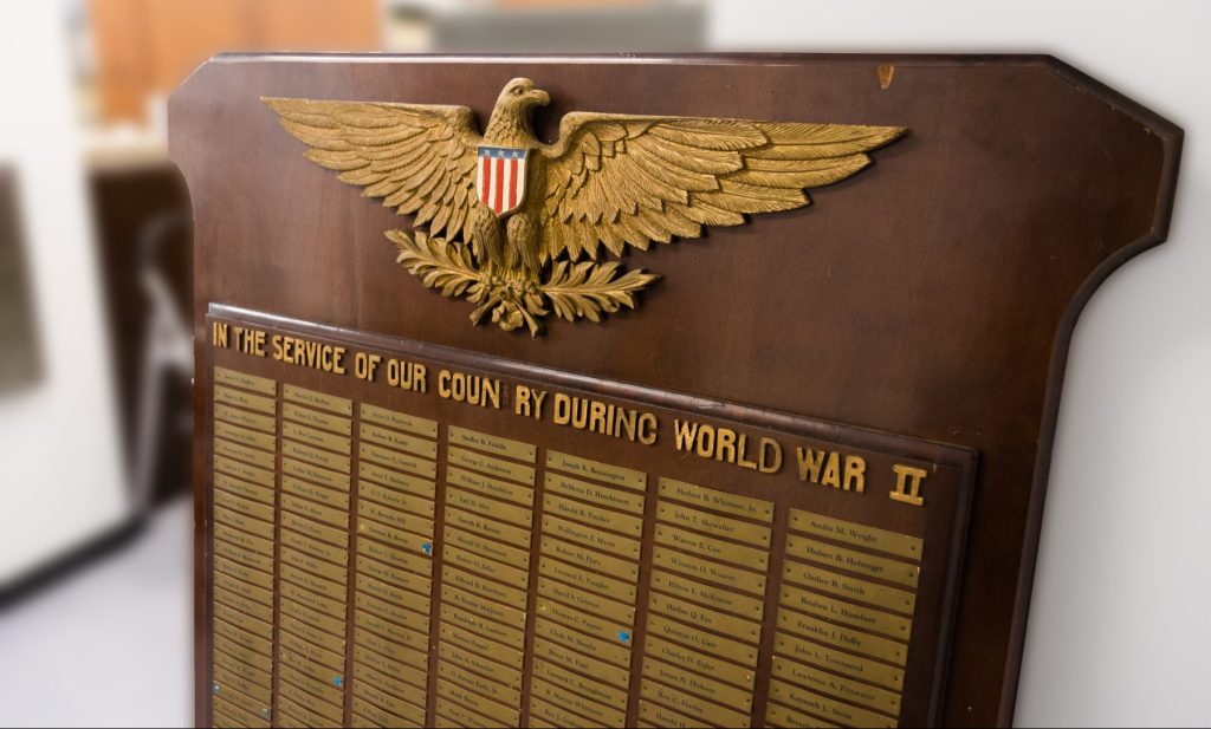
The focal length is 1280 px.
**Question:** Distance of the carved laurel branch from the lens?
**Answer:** approximately 770 mm

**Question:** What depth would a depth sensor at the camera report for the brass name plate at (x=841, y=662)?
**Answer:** approximately 714 mm

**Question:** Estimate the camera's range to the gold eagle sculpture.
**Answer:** approximately 746 mm

